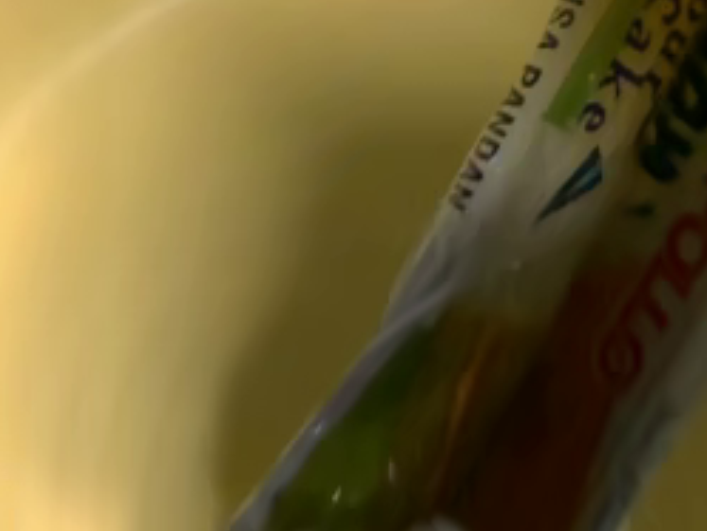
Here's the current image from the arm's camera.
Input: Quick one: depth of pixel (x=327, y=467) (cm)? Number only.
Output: 10.2
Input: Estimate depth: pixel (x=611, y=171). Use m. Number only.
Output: 0.094
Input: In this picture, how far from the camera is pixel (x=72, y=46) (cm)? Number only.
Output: 13.0
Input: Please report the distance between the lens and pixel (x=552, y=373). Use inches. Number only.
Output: 3.8
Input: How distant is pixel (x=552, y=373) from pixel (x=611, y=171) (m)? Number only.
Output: 0.022
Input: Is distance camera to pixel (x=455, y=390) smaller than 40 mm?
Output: No
